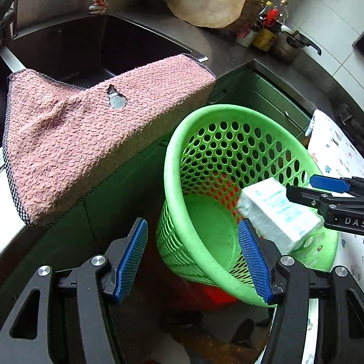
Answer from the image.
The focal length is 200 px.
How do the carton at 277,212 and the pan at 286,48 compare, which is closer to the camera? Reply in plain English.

I'd say the carton.

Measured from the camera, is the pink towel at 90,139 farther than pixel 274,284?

Yes.

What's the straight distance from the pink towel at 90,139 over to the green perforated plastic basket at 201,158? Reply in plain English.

The distance is about 18.9 cm.

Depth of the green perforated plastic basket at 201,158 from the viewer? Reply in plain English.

That's 32.4 cm.

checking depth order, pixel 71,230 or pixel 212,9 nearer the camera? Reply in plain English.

Should be pixel 71,230.

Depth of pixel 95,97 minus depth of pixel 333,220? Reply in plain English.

That's about 8.9 cm.

